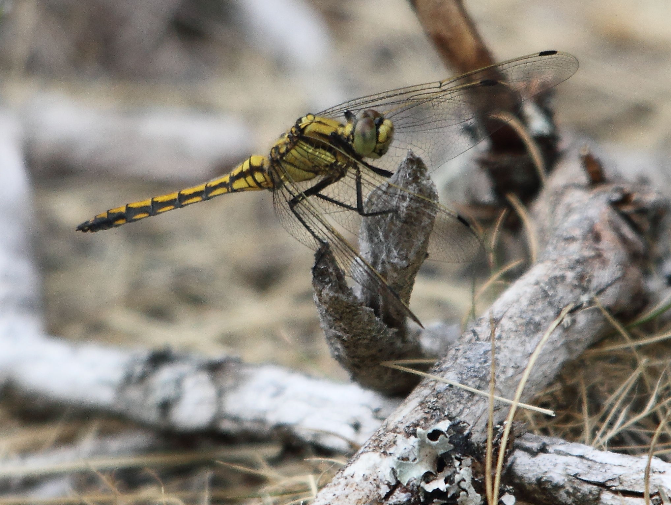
> How do the dragonfly seen at x=368, y=158 and the dry grass blade seen at x=466, y=388 compare, which is closer to the camera?
dry grass blade
> What size is the dragonfly seen at x=368, y=158 along its longest edge, in meters? No need to be exact. Digits only.
0.07
> distance from the dragonfly seen at x=368, y=158 to the dry grass blade seen at x=466, y=388, in meters? No need to be exact. Digits only.
0.04
